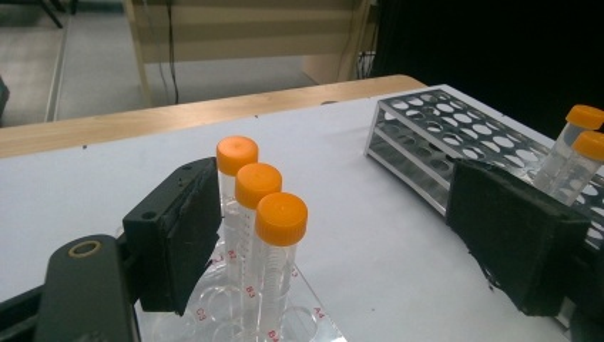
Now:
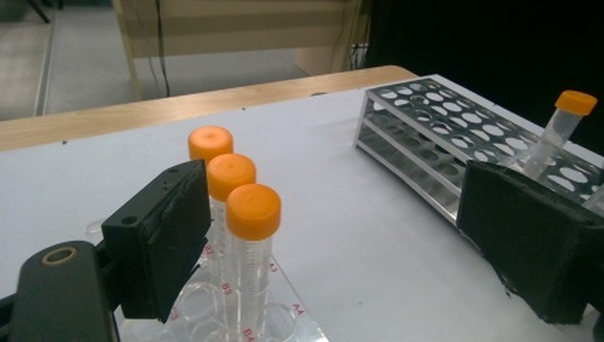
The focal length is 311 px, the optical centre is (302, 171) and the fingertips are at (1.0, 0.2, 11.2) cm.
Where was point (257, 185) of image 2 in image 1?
[284, 194]
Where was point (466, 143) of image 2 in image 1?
[477, 154]
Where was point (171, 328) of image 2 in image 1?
[197, 329]
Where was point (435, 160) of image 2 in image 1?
[445, 170]
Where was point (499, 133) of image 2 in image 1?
[509, 144]
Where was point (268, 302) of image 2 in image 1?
[288, 306]
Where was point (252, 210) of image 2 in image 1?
[282, 217]
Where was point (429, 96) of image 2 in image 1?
[440, 107]
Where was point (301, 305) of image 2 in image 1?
[322, 309]
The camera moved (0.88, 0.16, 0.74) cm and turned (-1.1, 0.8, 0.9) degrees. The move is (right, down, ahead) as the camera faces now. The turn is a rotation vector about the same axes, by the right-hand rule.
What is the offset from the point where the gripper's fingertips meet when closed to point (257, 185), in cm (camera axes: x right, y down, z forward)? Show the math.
Same point in image 1: (284, 194)
Lens distortion: small
Corrected for the turn = (284, 194) rotated by (1.1, -0.8, -0.9) degrees = (280, 188)
Parallax in x = 280 - 257 = 23 px
Pixels from centre = 280 - 302 = -22 px
Depth = (focal length × move right - pixels from centre × move ahead) / parallax = (311 × 0.88 - (-22) × 0.74) / 23 = (273.68 - (-16.28)) / 23 = 289.96 / 23 = 12.6 cm
Right of the camera = (x - centre x) × depth / focal length = (257 - 302) × 12.6 / 311 = -1.8 cm
Down from the camera = (y - centre y) × depth / focal length = (185 - 171) × 12.6 / 311 = 0.6 cm
Offset = (right, down, depth) - fingertips = (-1.8, 0.6, 12.6) - (1.0, 0.2, 11.2) = (-2.8, 0.4, 1.4) cm
Between the fingers? maybe
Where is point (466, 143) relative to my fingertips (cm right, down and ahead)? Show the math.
Same point in image 1: (477, 154)
Lens distortion: small
Corrected for the turn = (477, 154) rotated by (1.1, -0.8, -0.9) degrees = (471, 145)
Parallax in x = 471 - 466 = 5 px, too small to triangulate
Depth by eye ≈ 26.1 cm
Right of the camera = (x - centre x) × depth / focal length = (466 - 302) × 26.1 / 311 = 13.8 cm
Down from the camera = (y - centre y) × depth / focal length = (143 - 171) × 26.1 / 311 = -2.3 cm
Offset = (right, down, depth) - fingertips = (13.8, -2.3, 26.1) - (1.0, 0.2, 11.2) = (12.8, -2.5, 14.9) cm
Between the fingers? no
